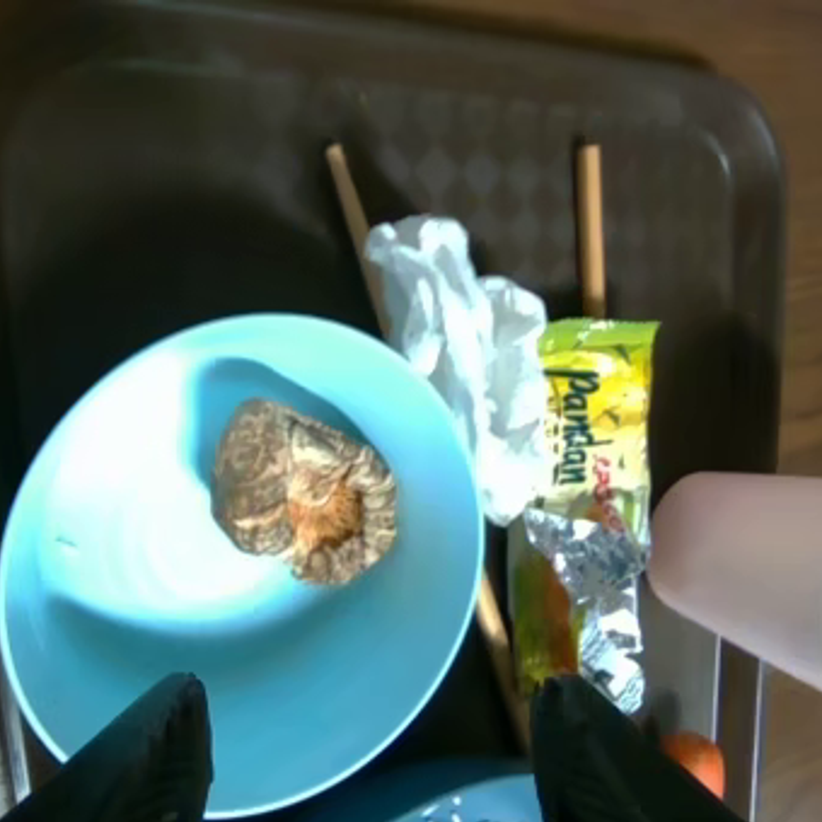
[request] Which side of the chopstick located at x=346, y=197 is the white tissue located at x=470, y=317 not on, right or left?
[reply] left
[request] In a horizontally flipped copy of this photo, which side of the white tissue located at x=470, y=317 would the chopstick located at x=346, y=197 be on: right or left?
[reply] right
